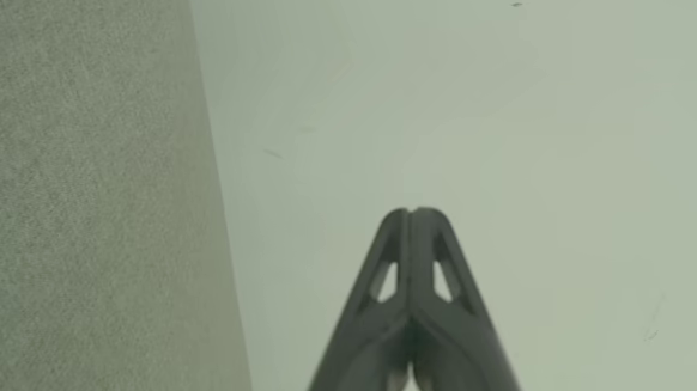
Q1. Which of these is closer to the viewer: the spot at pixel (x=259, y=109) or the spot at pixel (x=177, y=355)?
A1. the spot at pixel (x=177, y=355)

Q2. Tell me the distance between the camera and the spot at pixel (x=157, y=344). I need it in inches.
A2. 12.6 in

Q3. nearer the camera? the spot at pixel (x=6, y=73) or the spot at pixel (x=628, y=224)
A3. the spot at pixel (x=6, y=73)

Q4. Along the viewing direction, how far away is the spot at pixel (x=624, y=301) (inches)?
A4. 26.1 in

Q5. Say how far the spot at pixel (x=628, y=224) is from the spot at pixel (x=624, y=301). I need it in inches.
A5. 4.3 in

